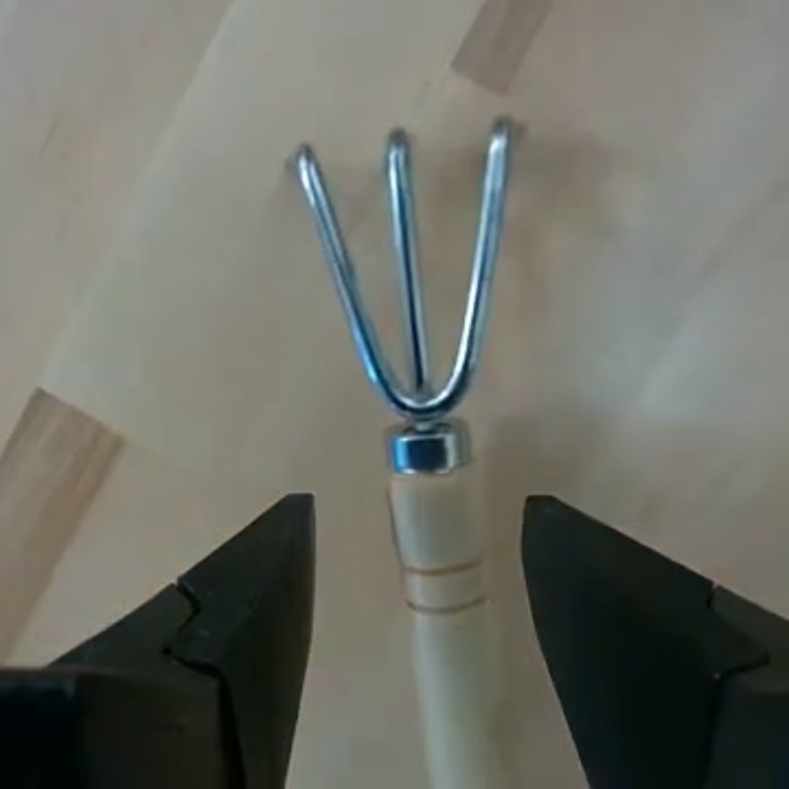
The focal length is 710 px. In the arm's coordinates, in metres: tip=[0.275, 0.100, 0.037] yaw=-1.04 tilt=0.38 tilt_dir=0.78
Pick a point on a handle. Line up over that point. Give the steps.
Handle: pixel (432, 592)
Spot straight below the gripper: (423, 514)
Gap right in the image ~ 0.001 m
Gap up in the image ~ -0.014 m
Image right, in the arm's axes = (cos(yaw), sin(yaw)) = (cos(-1.04), sin(-1.04)) = (0.506, -0.862)
Image up, in the arm's axes = (-sin(yaw), cos(yaw)) = (0.862, 0.506)
Move = gap right * image right + gap up * image up = 0.001 * (0.506, -0.862) + (-0.014) * (0.862, 0.506) = (-0.012, -0.008) m
Goal = tip + move = (0.275, 0.100) + (-0.012, -0.008) = (0.263, 0.092) m
Distance to move = sqrt((-0.012)**2 + (-0.008)**2) = 0.014 m
Lined up to begin with (within 0.02 m)? 0.014 < 0.02, so yes
